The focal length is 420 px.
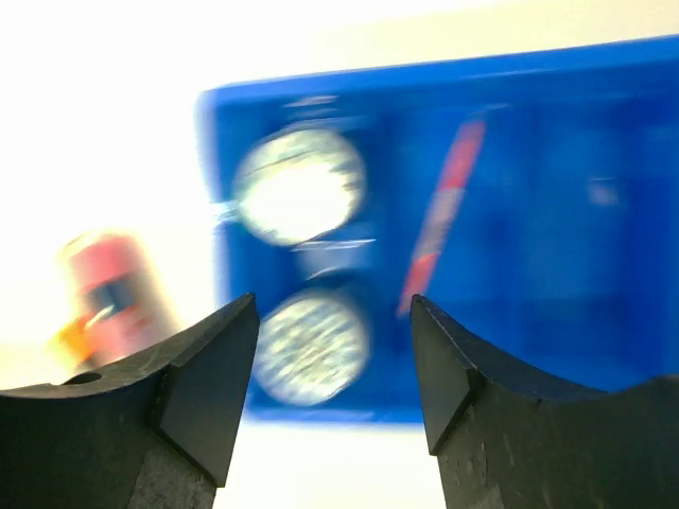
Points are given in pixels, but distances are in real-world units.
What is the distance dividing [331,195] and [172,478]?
17.3 centimetres

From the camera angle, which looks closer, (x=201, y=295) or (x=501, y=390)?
(x=501, y=390)

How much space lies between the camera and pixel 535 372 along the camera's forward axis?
0.266ft

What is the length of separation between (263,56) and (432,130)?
0.134 m

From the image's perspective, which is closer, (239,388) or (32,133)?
(239,388)

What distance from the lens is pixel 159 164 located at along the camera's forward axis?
12.87 inches

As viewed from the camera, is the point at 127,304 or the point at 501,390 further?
the point at 127,304

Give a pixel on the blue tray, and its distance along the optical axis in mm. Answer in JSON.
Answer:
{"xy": [594, 159], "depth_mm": 272}

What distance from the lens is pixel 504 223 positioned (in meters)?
0.288

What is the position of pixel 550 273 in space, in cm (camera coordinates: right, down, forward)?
(14.0, 1.5, 28.8)

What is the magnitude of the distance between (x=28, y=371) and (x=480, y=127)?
43.9 centimetres

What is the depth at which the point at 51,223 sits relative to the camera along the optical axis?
34.9 centimetres

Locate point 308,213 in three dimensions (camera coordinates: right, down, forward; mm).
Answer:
(-23, -21, 238)

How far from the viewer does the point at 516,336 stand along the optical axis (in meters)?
0.299

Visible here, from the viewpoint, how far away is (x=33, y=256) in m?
0.357

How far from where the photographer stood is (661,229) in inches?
9.52

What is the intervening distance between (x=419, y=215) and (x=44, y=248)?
31.8cm

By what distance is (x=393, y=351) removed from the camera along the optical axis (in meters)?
0.290
